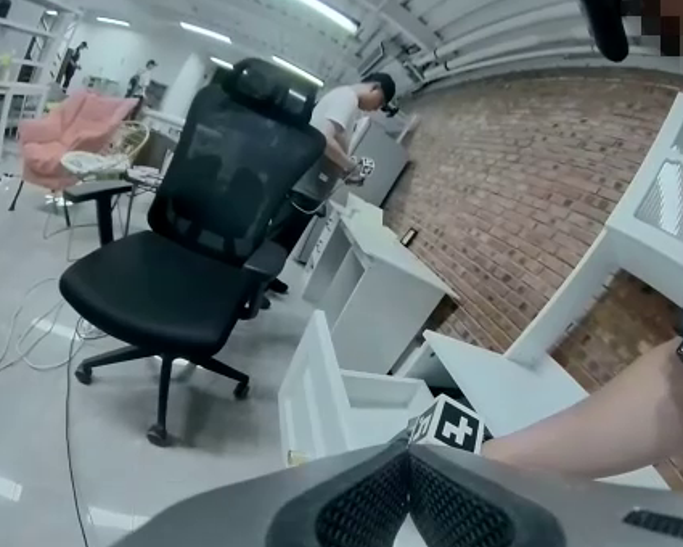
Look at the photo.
Question: how far between the spot at (532, 119) and the black office chair @ (200, 229)
Tell me briefly.
Answer: It comes to 1.90m.

Question: camera to the spot at (450, 145) distance pls
Tell me briefly.
Answer: Around 1.90m.

Question: I'd like the distance from the camera to the spot at (447, 327). Tell me briefly.
Answer: 1.23m.

Question: Give the depth of the black office chair @ (200, 229) relative to the camera. Tell me briefly.
Answer: It's roughly 0.88m from the lens.

